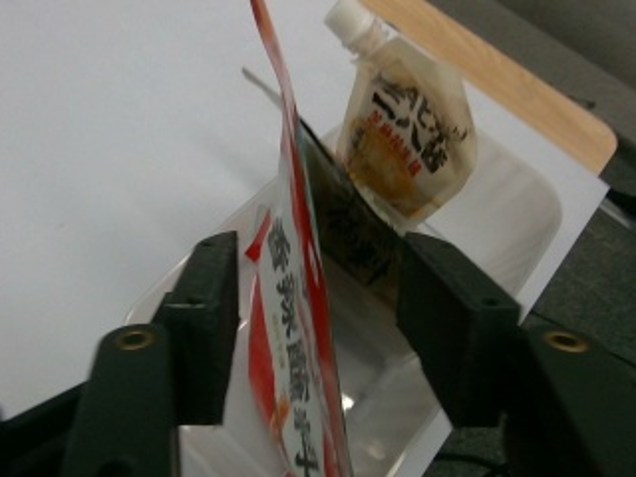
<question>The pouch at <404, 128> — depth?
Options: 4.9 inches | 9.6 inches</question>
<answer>9.6 inches</answer>
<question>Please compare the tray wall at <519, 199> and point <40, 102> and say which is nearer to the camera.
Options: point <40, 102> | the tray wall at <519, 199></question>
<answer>the tray wall at <519, 199></answer>
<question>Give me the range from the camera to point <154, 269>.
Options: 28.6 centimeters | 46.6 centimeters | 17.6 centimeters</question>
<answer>28.6 centimeters</answer>
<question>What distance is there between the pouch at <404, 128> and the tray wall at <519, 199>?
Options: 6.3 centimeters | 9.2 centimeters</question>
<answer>9.2 centimeters</answer>
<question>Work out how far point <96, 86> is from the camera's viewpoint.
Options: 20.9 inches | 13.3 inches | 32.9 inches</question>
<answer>13.3 inches</answer>
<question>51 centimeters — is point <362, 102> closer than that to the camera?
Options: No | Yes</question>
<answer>Yes</answer>
